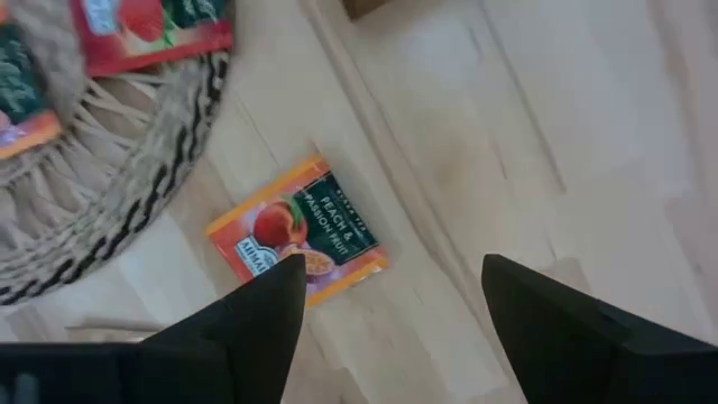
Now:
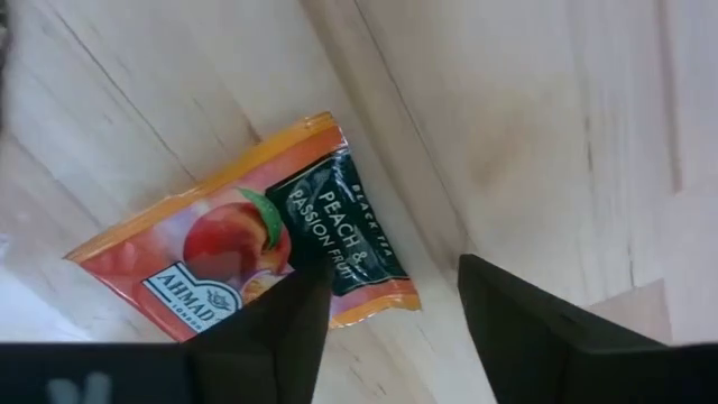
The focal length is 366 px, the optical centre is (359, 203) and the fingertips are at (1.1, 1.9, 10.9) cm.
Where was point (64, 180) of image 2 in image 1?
[225, 180]
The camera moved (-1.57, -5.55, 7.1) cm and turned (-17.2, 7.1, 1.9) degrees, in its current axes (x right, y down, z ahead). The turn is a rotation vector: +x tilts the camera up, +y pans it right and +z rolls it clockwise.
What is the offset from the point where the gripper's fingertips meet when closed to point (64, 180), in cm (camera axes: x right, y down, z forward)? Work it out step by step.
Match in image 1: (225, 180)
Lens distortion: small
Corrected for the turn = (225, 180) rotated by (17.2, -7.1, -1.9) degrees = (156, 65)
Shift in y = 65 - 180 = -115 px
Pixels from centre = 65 - 203 = -138 px
Depth = (focal length × move down - pixels from centre × move ahead) / shift = (366 × (-5.55) - (-138) × 7.1) / (-115) = (-2031.3 - (-979.8)) / (-115) = -1051.5 / (-115) = 9.1 cm
Right of the camera = (x - centre x) × depth / focal length = (64 - 359) × 9.1 / 366 = -7.3 cm
Down from the camera = (y - centre y) × depth / focal length = (180 - 203) × 9.1 / 366 = -0.6 cm
From the fingertips = (right, down, depth) - fingertips = (-7.3, -0.6, 9.1) - (1.1, 1.9, 10.9) = (-8.4, -2.5, -1.8) cm
Is that point where the fingertips would close? no
